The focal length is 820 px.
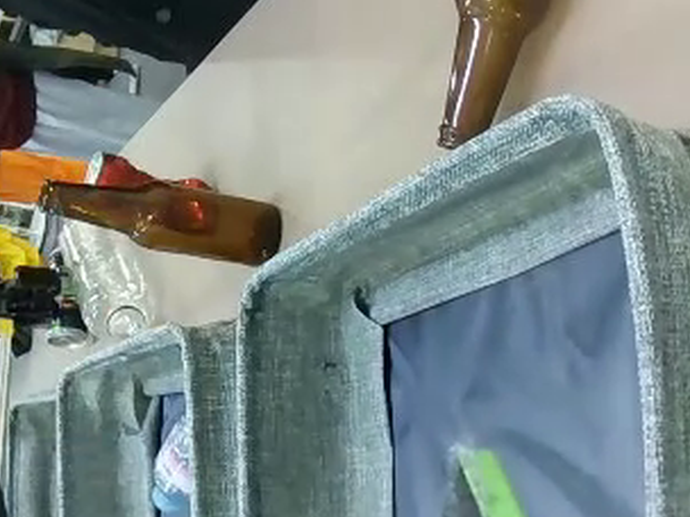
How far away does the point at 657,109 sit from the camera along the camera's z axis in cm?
37.0

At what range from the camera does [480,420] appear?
43.5 centimetres

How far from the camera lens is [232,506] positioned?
538mm

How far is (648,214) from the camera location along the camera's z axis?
28.0 cm

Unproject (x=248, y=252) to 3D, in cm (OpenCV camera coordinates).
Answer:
(-7.8, -0.5, 66.4)

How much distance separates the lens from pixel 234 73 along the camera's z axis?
0.784 m

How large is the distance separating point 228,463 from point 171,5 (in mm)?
539

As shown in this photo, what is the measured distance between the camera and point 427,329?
1.583ft

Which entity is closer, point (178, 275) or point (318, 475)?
point (318, 475)

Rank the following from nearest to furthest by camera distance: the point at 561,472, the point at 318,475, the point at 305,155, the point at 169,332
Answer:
the point at 561,472 < the point at 318,475 < the point at 169,332 < the point at 305,155

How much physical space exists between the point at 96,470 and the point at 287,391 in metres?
0.354

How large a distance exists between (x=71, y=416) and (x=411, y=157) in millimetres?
445

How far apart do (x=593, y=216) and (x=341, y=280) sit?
17.3 centimetres

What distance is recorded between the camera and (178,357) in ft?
2.167

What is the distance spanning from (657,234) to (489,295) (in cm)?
17.1

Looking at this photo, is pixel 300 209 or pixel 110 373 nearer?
pixel 300 209

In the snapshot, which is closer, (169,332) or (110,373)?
(169,332)

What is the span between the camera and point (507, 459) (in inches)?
16.24

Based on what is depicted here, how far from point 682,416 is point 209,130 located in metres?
0.639

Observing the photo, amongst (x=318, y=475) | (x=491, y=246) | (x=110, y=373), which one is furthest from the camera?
(x=110, y=373)

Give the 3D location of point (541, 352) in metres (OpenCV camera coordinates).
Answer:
(0.100, 0.047, 0.406)

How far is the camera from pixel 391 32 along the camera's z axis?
1.861ft

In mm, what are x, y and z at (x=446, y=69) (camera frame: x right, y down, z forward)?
(66, -119, 509)
